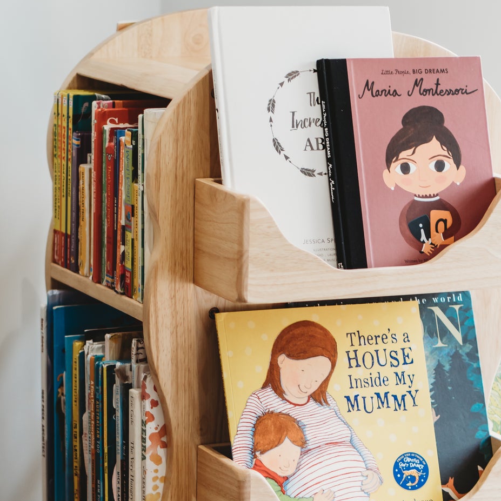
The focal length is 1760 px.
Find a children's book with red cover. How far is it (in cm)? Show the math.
Position in the image: (420, 155)
Edges: (418, 262), (420, 59)
Apparent span = √((420 - 418)² + (262 - 59)²) = 203 px
Physical span ≈ 24.2 cm
Depth = focal length · physical span / apparent span = 1760 · 24.2 / 203 = 209.8 cm
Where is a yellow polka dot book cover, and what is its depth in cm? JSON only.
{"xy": [335, 412], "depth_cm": 213.9}
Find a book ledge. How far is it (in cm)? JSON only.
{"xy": [308, 279], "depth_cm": 201.8}
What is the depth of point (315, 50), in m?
2.073
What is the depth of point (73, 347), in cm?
233.9
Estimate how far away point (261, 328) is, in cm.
210.9
